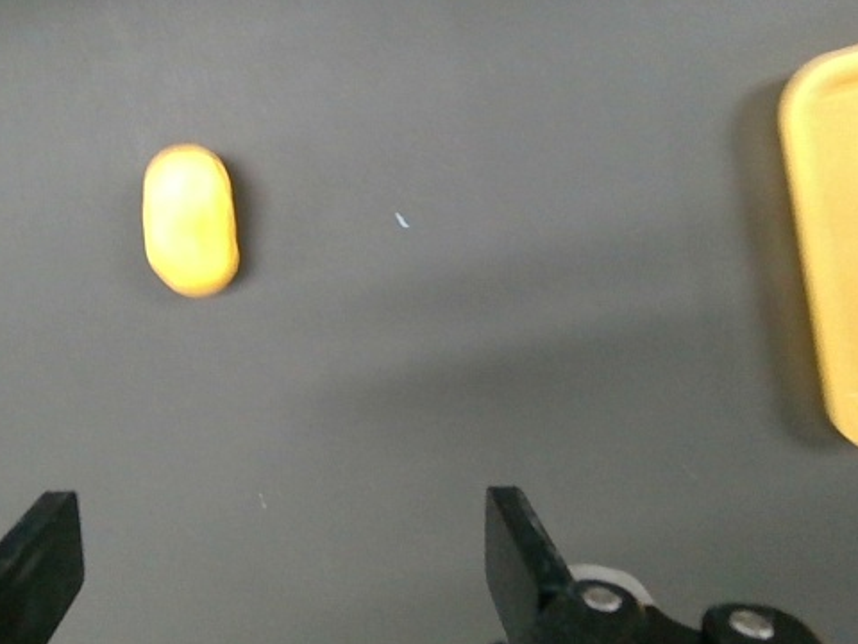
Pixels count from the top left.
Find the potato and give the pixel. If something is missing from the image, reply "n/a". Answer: (190,219)
